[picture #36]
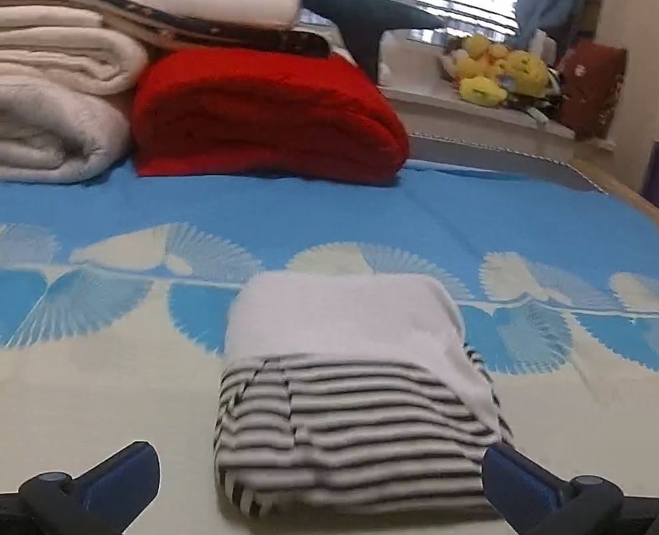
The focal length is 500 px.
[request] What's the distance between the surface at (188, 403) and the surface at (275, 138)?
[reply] 66.1 cm
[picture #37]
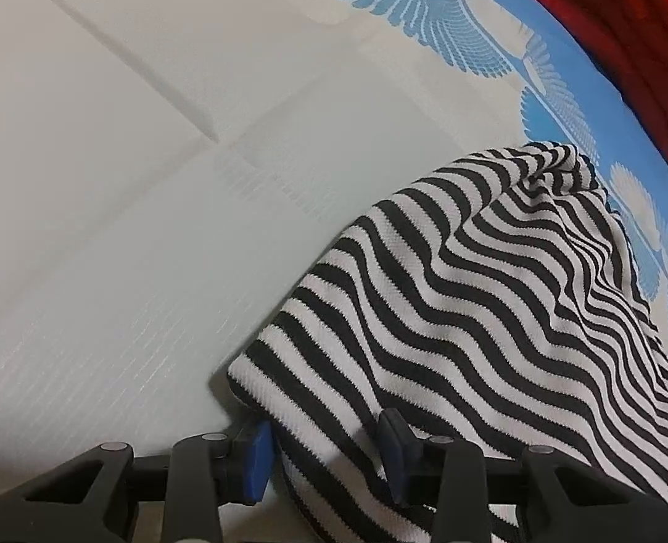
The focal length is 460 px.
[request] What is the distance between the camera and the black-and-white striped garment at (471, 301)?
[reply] 18.9 cm
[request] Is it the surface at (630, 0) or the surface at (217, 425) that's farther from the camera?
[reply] the surface at (630, 0)
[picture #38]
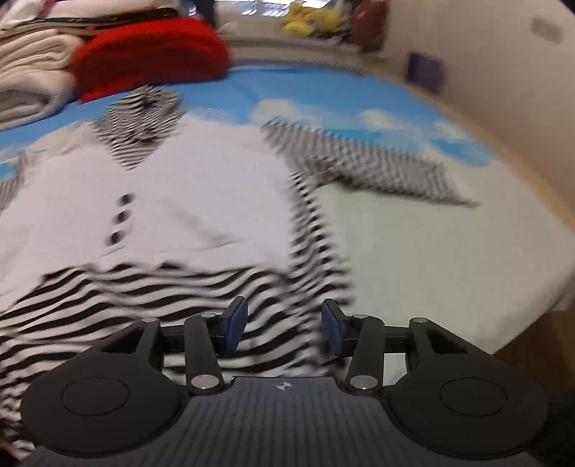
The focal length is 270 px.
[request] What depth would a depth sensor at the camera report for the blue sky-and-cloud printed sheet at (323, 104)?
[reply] 68.3 cm
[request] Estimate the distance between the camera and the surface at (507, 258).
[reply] 33.2 cm
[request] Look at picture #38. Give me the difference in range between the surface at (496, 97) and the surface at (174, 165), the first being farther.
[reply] 48.5 cm
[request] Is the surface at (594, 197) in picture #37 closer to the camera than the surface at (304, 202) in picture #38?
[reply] yes
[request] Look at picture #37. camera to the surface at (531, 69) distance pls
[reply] 46.1 cm
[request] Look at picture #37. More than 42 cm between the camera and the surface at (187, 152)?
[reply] no
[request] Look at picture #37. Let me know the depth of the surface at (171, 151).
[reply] 18.8 cm
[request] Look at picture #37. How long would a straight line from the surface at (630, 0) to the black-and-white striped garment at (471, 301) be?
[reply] 76.7 cm
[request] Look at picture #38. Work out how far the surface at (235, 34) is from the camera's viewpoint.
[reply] 106.9 cm
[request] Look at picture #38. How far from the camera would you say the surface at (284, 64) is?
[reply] 106.7 cm
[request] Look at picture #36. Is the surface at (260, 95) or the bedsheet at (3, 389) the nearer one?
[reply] the bedsheet at (3, 389)
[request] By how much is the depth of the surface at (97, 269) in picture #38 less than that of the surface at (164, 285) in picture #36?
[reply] 40.4 cm
